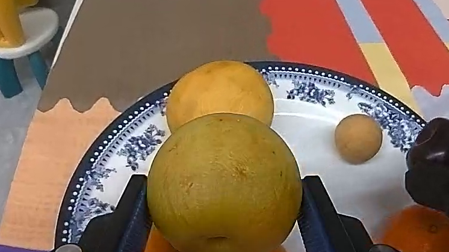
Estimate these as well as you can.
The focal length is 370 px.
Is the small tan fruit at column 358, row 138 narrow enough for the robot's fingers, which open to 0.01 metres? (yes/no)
No.
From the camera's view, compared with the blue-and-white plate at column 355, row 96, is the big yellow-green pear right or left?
Left.
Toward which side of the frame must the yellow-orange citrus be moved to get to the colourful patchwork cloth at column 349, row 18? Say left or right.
Right.
